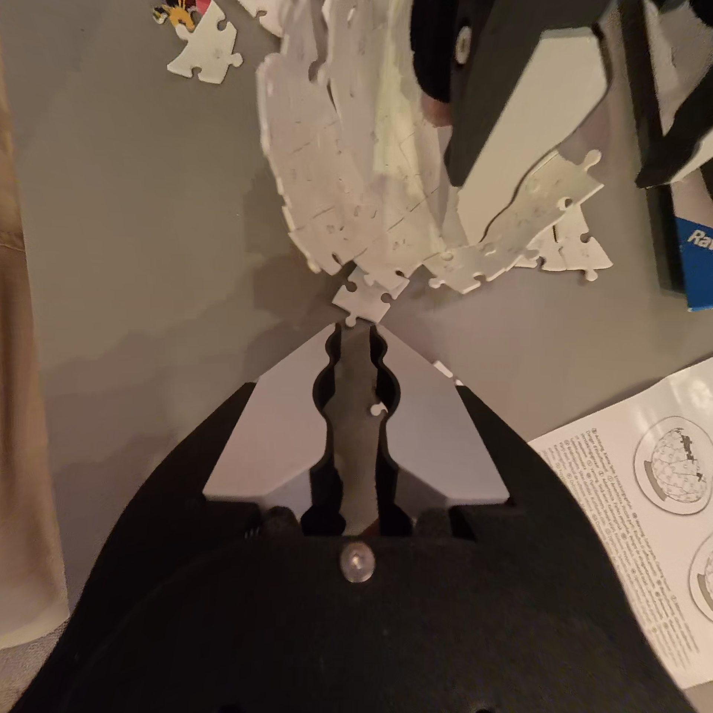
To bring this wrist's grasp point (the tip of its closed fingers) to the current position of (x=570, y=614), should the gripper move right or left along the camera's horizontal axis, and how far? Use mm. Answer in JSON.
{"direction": "right", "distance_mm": 31}

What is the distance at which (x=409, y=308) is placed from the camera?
0.158 m

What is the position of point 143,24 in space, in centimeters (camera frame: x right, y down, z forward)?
(-10.9, -17.0, 15.3)

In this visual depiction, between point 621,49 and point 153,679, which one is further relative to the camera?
point 621,49

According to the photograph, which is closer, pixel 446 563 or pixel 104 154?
pixel 446 563

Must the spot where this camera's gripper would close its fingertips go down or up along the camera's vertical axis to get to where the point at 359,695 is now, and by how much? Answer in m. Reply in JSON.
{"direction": "down", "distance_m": 0.057}

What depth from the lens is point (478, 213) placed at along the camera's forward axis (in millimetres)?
113

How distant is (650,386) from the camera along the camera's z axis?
16.3 cm

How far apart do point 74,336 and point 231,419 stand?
12.9 centimetres

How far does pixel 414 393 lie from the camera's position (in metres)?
0.092

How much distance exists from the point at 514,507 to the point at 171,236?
18.1 centimetres

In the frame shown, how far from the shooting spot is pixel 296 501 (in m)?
0.069

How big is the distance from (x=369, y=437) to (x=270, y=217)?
0.125m

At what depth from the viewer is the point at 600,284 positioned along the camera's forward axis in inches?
6.41

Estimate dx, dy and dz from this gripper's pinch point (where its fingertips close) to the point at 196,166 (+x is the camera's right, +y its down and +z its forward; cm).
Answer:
(-8.2, -8.3, 0.1)

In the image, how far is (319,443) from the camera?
0.075 metres

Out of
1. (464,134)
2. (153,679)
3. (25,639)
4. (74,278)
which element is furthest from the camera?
(25,639)

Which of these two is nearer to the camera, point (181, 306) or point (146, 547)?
point (146, 547)

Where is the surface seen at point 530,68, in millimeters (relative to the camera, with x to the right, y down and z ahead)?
(39, -65, 67)

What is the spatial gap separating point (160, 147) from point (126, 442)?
150mm

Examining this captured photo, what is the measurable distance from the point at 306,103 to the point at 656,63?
0.609 ft

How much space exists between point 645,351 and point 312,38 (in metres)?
0.207

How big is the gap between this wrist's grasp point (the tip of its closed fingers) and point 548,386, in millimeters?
107

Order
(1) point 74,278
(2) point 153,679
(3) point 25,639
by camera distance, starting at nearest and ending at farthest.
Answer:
(2) point 153,679, (1) point 74,278, (3) point 25,639

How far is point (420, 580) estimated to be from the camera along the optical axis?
4.7cm

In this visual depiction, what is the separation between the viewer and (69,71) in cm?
15.1

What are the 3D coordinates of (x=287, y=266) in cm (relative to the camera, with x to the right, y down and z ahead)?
(-3.6, -4.7, 15.5)
